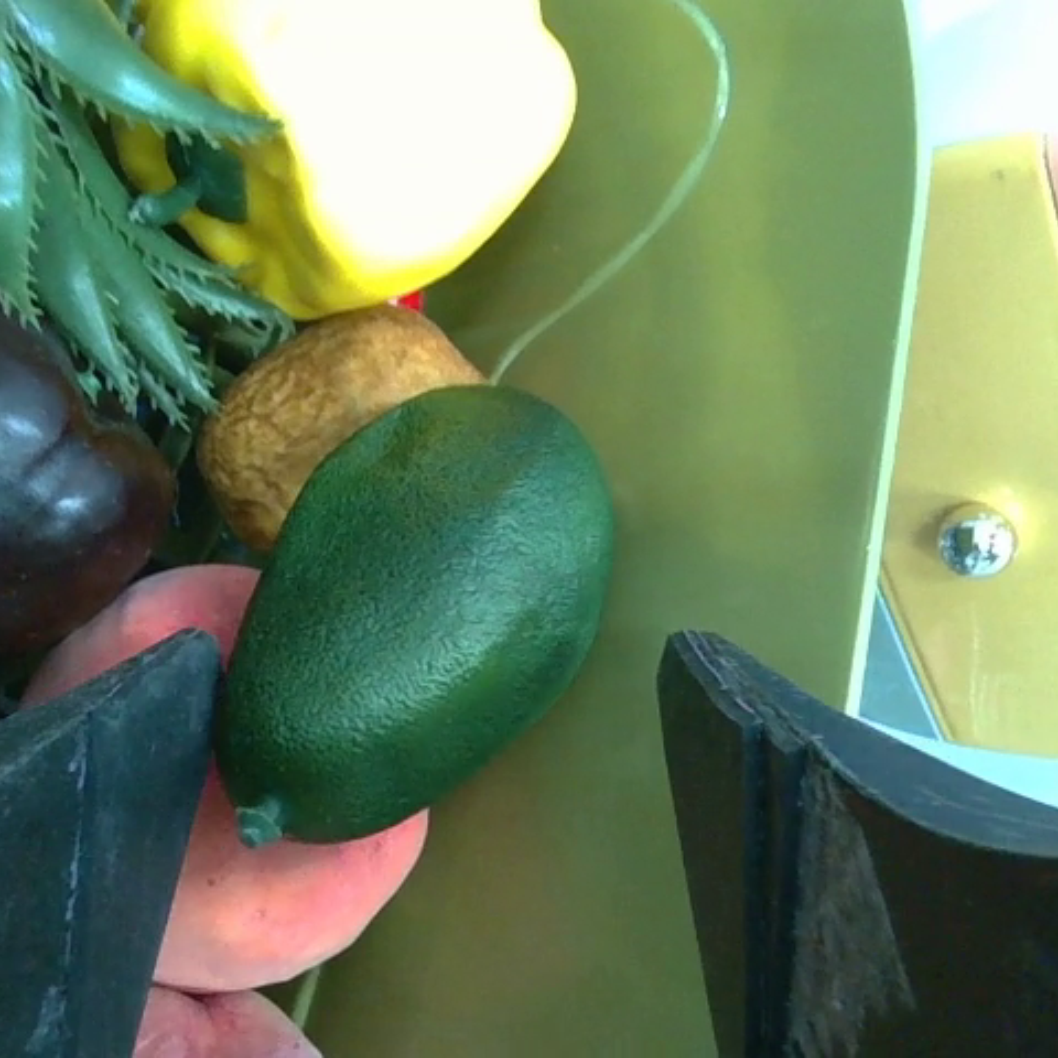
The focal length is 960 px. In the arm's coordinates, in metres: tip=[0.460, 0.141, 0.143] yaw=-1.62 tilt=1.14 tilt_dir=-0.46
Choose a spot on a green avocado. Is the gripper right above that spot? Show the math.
Green avocado: pixel (422, 622)
Where the gripper would land: (437, 648)
Offset right in the picture ≈ -0.008 m
Offset up in the picture ≈ 0.004 m
Picture right, in the arm's axes = (cos(yaw), sin(yaw)) = (cos(-1.62), sin(-1.62)) = (-0.049, -0.999)
Picture up, in the arm's axes = (-sin(yaw), cos(yaw)) = (0.999, -0.049)
Move = offset right × picture right + offset up × picture up = -0.008 × (-0.049, -0.999) + 0.004 × (0.999, -0.049) = (0.004, 0.008) m
Goal = tip + move = (0.460, 0.141) + (0.004, 0.008) = (0.464, 0.149) m
Length of the move = √(0.004² + 0.008²) = 0.009 m
Lined up (within 0.02 m)? 0.009 < 0.02, so yes
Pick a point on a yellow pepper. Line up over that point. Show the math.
Yellow pepper: pixel (415, 89)
Where the gripper would land: (437, 648)
Offset right in the picture ≈ 0.007 m (measured parallel to the ground, though from here the point appears left of the landing spot)
Offset up in the picture ≈ 0.103 m
Picture right, in the arm's axes = (cos(yaw), sin(yaw)) = (cos(-1.62), sin(-1.62)) = (-0.049, -0.999)
Picture up, in the arm's axes = (-sin(yaw), cos(yaw)) = (0.999, -0.049)
Move = offset right × picture right + offset up × picture up = 0.007 × (-0.049, -0.999) + 0.103 × (0.999, -0.049) = (0.103, -0.012) m
Goal = tip + move = (0.460, 0.141) + (0.103, -0.012) = (0.563, 0.129) m
Length of the move = √(0.103² + (-0.012)²) = 0.104 m
Lined up before moving (within 0.02 m)? 0.104 ≥ 0.02, so no
